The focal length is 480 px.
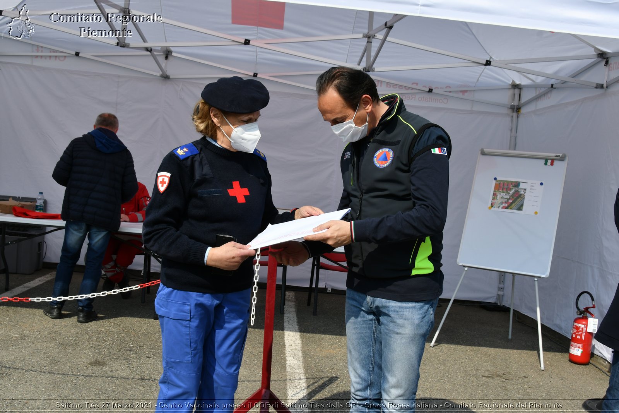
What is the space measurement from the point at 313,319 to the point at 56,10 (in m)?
4.02

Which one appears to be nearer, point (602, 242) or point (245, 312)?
point (245, 312)

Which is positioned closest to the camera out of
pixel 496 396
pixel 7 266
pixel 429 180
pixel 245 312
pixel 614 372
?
pixel 429 180

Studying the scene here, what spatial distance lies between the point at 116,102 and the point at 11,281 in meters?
2.46

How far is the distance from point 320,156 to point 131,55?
2.62 meters

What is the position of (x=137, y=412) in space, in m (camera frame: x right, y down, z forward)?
(-1.04, 1.24, 2.91)

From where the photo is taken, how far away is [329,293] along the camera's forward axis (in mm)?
6434

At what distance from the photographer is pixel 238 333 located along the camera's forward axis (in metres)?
1.99

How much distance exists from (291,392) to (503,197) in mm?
2830

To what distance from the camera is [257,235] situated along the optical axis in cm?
204

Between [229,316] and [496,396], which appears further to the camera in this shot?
[496,396]

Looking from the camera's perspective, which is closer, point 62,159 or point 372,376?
point 372,376

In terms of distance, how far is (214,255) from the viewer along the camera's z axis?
1.80 m

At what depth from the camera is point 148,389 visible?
3234 millimetres

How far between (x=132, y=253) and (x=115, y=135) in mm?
1501

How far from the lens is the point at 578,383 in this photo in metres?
3.93

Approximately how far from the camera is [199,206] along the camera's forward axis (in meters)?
1.88

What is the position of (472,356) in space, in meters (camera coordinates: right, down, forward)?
(1.48, 1.36, 4.40)

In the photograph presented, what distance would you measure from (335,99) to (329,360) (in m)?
2.72

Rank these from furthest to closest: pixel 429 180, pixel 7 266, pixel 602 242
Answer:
pixel 7 266, pixel 602 242, pixel 429 180

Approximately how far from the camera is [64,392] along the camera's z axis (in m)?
3.11

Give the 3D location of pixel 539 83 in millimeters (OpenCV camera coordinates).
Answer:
(2605, -1391, 5488)

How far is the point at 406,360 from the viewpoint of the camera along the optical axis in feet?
5.98
